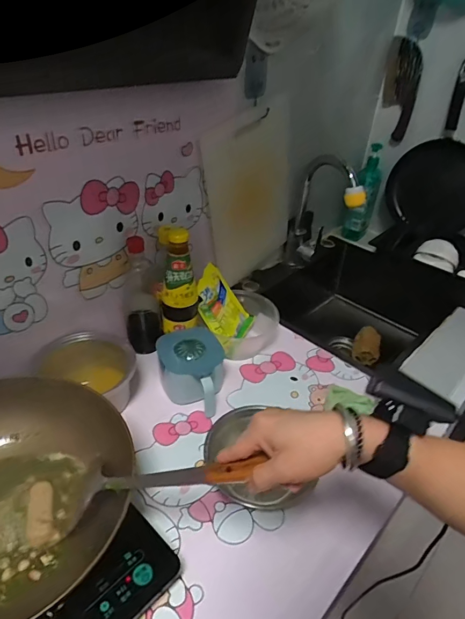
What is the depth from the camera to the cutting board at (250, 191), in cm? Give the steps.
Opposite edges: (245, 111), (244, 277)
Real size across the view ≈ 37.3 cm
Size in the image = √((245 − 244)² + (277 − 111)²) = 166 px
Focal length ≈ 420 px
Depth = focal length × real size ÷ size in the image = 420 × 37.3 ÷ 166 = 94.4 cm
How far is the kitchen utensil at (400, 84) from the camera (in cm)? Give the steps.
Opposite edges: (408, 37), (393, 145)
Real size across the view ≈ 28.2 cm
Size in the image = √((408 − 393)² + (145 − 37)²) = 109 px
Depth = focal length × real size ÷ size in the image = 420 × 28.2 ÷ 109 = 108.7 cm
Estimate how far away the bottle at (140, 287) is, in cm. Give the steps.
Opposite edges: (136, 236), (145, 354)
Real size across the view ≈ 22.7 cm
Size in the image = √((145 − 136)² + (354 − 236)²) = 118 px
Depth = focal length × real size ÷ size in the image = 420 × 22.7 ÷ 118 = 80.8 cm
